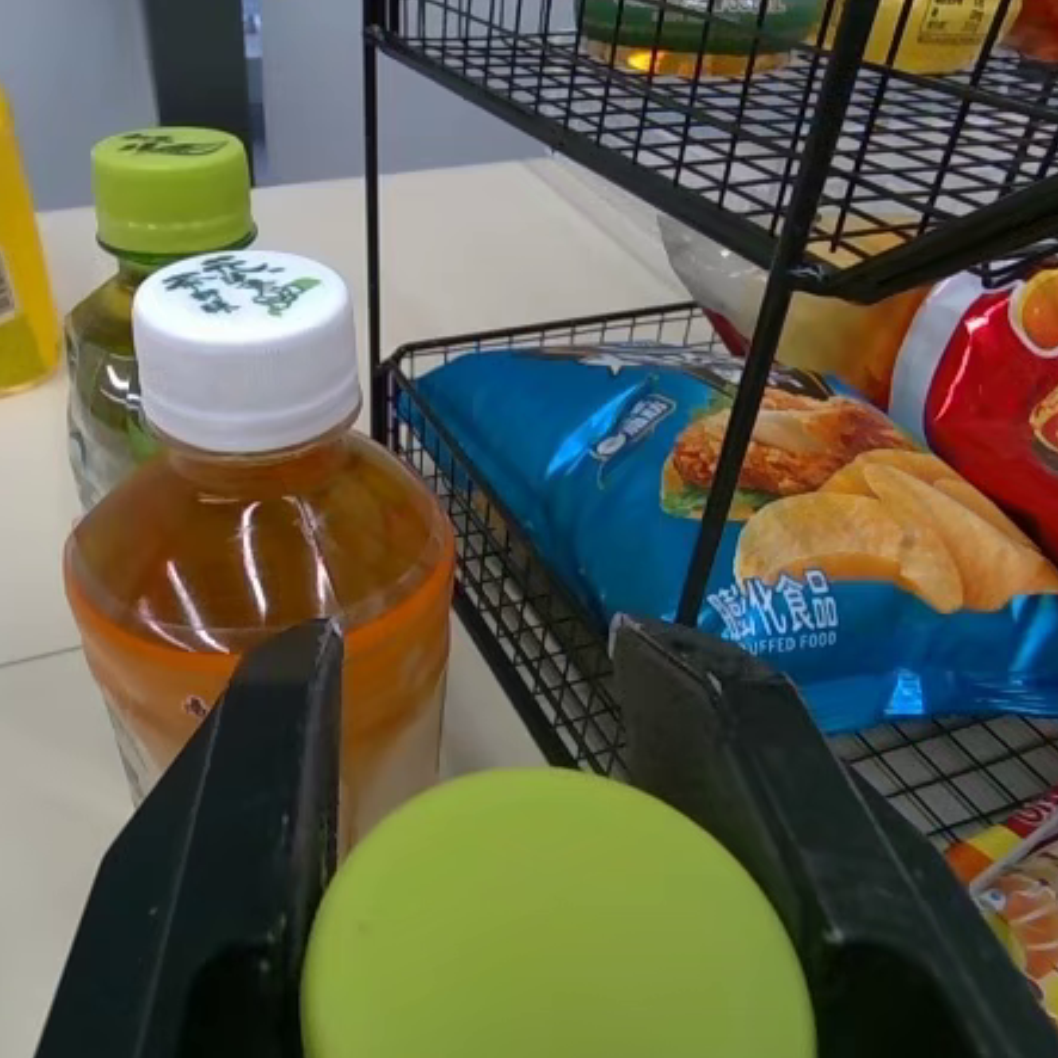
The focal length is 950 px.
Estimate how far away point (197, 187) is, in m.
0.17
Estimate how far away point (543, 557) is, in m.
0.24
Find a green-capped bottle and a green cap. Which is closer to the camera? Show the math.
Green-capped bottle: pixel (170, 185), depth ≈ 17.0 cm
Green cap: pixel (543, 951), depth ≈ 5.8 cm
Compare the depths: 5.8 < 17.0
Closer: green cap
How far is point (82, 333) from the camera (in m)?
0.19
